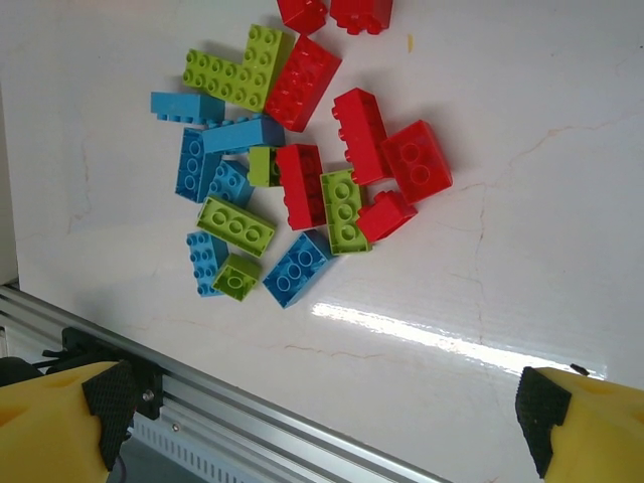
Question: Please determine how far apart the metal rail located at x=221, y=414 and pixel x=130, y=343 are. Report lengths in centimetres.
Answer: 15.8 cm

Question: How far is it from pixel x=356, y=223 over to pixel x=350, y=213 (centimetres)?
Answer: 2.3 cm

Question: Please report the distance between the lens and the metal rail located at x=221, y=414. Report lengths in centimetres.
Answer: 42.8 cm

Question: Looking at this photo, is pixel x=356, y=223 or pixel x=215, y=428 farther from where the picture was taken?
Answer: Pixel x=215, y=428

